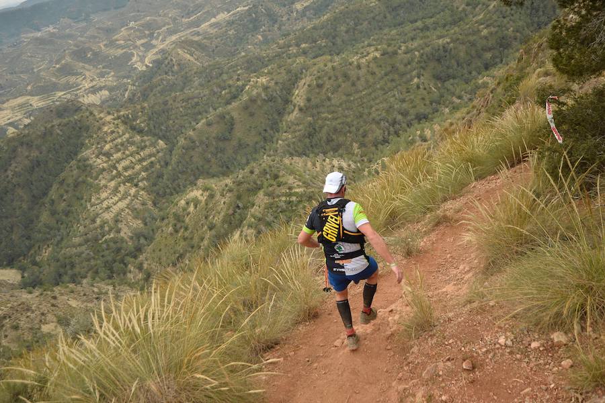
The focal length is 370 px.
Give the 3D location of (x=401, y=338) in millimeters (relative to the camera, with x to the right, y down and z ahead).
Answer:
(929, 1288, 3482)

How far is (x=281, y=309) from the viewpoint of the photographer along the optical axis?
4.70 meters

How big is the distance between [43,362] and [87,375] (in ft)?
7.16

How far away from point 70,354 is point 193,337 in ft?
3.21

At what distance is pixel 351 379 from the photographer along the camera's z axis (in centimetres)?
330

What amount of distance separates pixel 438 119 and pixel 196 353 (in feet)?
234

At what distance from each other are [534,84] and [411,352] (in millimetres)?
9081

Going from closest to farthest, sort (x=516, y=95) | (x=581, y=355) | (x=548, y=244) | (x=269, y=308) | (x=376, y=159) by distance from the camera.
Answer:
1. (x=581, y=355)
2. (x=548, y=244)
3. (x=269, y=308)
4. (x=516, y=95)
5. (x=376, y=159)

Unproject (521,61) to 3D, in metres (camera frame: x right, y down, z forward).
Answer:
(13.30, -8.52, 22.59)

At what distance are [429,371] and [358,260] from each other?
1.12m

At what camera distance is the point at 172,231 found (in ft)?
200

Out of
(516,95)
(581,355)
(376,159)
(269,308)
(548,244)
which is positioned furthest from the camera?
(376,159)

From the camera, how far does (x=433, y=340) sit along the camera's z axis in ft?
10.5

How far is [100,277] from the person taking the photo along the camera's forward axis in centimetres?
7619

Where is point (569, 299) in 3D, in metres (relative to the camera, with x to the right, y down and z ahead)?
(1.71, 0.63, 2.38)

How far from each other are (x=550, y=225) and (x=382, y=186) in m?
4.04

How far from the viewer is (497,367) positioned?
8.63 ft

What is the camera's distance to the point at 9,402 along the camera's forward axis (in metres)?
4.43

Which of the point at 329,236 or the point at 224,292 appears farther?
the point at 224,292

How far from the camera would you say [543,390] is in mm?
2299

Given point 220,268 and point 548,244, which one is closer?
point 548,244

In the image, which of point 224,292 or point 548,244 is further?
point 224,292

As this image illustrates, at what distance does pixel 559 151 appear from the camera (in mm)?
4094
